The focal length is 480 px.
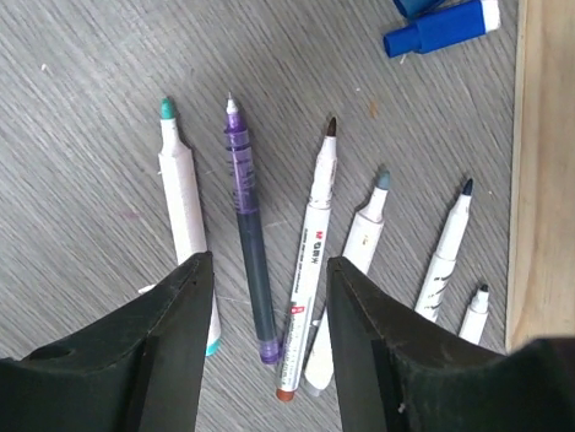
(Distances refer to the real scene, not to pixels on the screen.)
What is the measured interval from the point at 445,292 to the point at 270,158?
0.105m

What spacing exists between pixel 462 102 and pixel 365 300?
0.121m

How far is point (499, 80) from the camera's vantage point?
0.191m

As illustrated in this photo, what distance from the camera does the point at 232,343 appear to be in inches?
8.93

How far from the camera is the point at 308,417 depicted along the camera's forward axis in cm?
25.0

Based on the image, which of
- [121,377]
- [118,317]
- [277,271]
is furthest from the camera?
[277,271]

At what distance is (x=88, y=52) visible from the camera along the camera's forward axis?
0.171 metres

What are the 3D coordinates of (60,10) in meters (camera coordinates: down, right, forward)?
(-0.072, -0.080, 0.165)

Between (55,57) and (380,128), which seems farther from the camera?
(380,128)

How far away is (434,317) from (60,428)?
196mm

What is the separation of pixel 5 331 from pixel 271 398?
0.128m

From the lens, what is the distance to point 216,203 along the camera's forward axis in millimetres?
199

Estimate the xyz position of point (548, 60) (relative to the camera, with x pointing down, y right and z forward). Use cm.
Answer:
(-5.4, 9.1, 16.8)

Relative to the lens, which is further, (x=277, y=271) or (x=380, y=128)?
(x=277, y=271)

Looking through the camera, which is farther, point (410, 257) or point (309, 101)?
point (410, 257)

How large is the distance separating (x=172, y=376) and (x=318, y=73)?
5.07 inches

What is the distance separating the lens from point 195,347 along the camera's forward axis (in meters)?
0.116

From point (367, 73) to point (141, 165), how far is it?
3.74 inches

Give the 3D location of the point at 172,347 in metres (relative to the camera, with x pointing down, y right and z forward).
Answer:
(0.025, -0.022, 0.091)

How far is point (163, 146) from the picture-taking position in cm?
18.3

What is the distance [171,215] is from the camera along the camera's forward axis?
194mm

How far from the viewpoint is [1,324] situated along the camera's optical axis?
211 millimetres

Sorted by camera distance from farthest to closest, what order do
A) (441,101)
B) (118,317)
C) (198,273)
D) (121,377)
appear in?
1. (441,101)
2. (198,273)
3. (118,317)
4. (121,377)
